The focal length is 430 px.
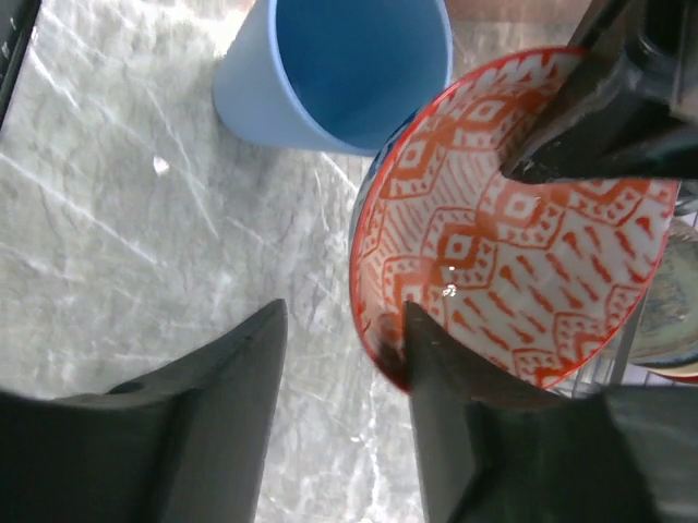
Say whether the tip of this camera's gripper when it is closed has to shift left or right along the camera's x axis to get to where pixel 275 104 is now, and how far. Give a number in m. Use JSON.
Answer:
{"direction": "left", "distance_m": 0.027}

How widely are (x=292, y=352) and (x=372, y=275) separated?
7.22 inches

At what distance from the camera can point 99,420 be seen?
1.74 inches

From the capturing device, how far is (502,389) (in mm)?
74

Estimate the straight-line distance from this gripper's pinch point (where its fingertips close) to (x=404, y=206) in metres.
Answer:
0.047

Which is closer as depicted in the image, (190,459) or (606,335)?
(190,459)

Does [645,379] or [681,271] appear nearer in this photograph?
[681,271]

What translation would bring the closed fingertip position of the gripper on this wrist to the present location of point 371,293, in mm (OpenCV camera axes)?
(10, -6, 3)

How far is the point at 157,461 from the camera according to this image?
5.7cm

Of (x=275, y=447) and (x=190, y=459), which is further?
(x=275, y=447)

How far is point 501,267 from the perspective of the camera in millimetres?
182

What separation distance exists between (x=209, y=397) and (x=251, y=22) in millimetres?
149

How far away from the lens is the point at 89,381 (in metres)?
0.249

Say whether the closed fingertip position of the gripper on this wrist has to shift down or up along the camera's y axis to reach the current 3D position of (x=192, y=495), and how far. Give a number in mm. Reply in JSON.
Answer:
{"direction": "down", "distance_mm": 21}

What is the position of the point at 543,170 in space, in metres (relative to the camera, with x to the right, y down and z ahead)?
(0.066, -0.031, 0.151)

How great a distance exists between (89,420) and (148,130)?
23.9 cm

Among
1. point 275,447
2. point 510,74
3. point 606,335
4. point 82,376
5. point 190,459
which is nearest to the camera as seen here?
point 190,459

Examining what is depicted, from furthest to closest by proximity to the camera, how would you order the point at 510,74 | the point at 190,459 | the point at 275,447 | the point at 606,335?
the point at 275,447, the point at 606,335, the point at 510,74, the point at 190,459

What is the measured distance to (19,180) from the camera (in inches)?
8.55

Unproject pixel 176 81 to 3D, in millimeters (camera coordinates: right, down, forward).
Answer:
(-106, -104, 248)

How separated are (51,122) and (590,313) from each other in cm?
27.2

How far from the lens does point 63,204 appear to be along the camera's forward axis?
0.750ft

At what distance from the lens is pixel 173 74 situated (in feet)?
0.812

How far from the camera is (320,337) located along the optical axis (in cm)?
33.0

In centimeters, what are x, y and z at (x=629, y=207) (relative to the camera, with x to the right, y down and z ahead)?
(9.8, -1.9, 15.3)

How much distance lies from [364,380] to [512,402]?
0.306 meters

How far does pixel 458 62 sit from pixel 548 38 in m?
0.126
